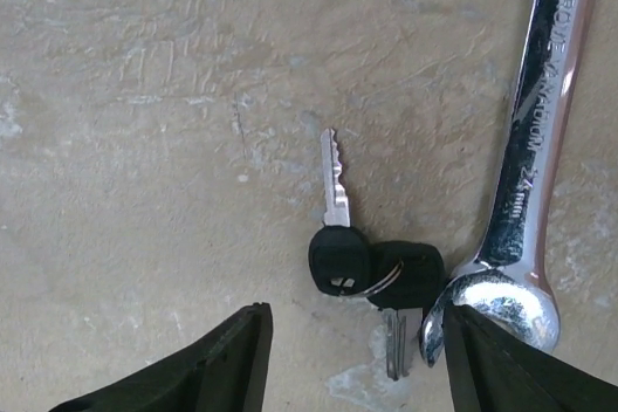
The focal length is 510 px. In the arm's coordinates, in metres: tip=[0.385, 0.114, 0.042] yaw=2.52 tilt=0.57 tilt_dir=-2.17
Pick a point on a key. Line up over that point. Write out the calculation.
Key: pixel (402, 301)
Spot straight below the gripper: (359, 283)
Offset right in the picture ~ 0.014 m
Offset up in the picture ~ -0.007 m
Picture right, in the arm's axes = (cos(yaw), sin(yaw)) = (cos(2.52), sin(2.52)) = (-0.813, 0.582)
Picture up, in the arm's axes = (-sin(yaw), cos(yaw)) = (-0.582, -0.813)
Move = offset right * picture right + offset up * picture up = 0.014 * (-0.813, 0.582) + (-0.007) * (-0.582, -0.813) = (-0.007, 0.014) m
New position = tip + move = (0.385, 0.114) + (-0.007, 0.014) = (0.378, 0.128) m
Length of the move = sqrt((-0.007)**2 + 0.014**2) = 0.016 m
Lined up to begin with (within 0.02 m)? 0.016 < 0.02, so yes
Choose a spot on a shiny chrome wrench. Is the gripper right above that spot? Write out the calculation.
Shiny chrome wrench: pixel (499, 285)
Spot straight below the gripper: (359, 283)
Offset right in the picture ~ 0.046 m
Offset up in the picture ~ -0.002 m
Picture right, in the arm's axes = (cos(yaw), sin(yaw)) = (cos(2.52), sin(2.52)) = (-0.813, 0.582)
Picture up, in the arm's axes = (-sin(yaw), cos(yaw)) = (-0.582, -0.813)
Move = offset right * picture right + offset up * picture up = 0.046 * (-0.813, 0.582) + (-0.002) * (-0.582, -0.813) = (-0.036, 0.028) m
New position = tip + move = (0.385, 0.114) + (-0.036, 0.028) = (0.349, 0.142) m
Length of the move = sqrt((-0.036)**2 + 0.028**2) = 0.046 m
Lined up (within 0.02 m)? 0.046 >= 0.02, so no
